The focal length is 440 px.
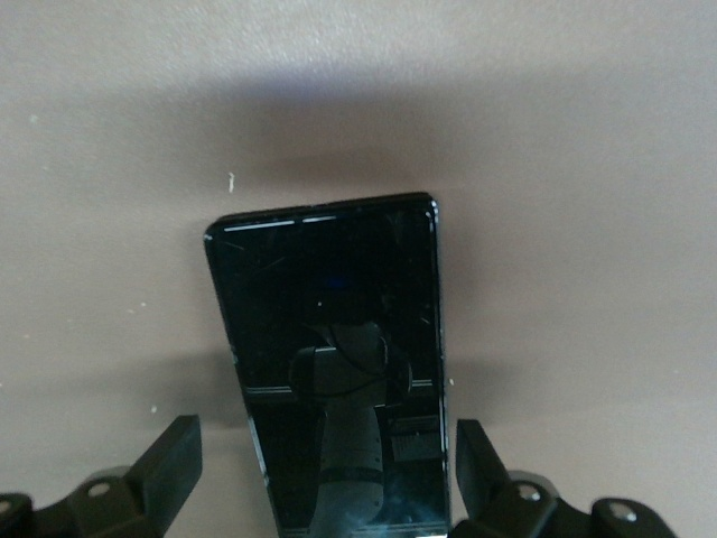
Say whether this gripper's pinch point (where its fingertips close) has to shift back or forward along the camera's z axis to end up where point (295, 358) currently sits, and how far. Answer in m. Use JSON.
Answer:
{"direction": "back", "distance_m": 0.022}

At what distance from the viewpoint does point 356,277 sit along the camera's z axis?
0.133 metres

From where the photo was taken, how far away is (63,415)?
6.28 inches

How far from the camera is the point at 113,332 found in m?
0.148

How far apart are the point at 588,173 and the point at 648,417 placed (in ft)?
0.352

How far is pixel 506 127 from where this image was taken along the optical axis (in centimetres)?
12.9

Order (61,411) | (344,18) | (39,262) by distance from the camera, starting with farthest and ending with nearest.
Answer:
(61,411), (39,262), (344,18)

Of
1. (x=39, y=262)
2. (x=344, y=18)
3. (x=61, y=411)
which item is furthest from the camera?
(x=61, y=411)

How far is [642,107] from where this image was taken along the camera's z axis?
0.420ft

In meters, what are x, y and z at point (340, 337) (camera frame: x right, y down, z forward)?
(-0.007, 0.022, 0.140)

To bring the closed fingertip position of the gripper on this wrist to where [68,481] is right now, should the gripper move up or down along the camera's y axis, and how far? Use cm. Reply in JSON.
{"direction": "down", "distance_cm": 2.4}

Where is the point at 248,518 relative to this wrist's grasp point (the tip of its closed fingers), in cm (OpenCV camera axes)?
(-3.7, 4.6, 2.0)

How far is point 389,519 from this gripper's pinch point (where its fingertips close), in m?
0.042

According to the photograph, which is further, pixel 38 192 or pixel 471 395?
pixel 471 395

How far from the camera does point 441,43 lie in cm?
11.9

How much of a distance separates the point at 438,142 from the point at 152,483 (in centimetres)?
12.5

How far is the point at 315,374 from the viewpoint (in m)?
0.144

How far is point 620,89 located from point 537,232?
0.047m

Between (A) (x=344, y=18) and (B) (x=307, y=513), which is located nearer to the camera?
(A) (x=344, y=18)

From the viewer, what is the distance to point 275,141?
0.127m

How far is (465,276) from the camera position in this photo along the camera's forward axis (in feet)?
0.480

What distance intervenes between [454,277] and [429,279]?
16 millimetres

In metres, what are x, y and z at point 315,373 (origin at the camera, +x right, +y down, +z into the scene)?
(-0.015, 0.034, 0.144)

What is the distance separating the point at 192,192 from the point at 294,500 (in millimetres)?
118

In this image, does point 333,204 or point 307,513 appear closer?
point 333,204

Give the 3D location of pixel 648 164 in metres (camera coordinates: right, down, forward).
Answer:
(0.090, -0.033, 0.135)

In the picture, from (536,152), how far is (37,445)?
0.679 feet
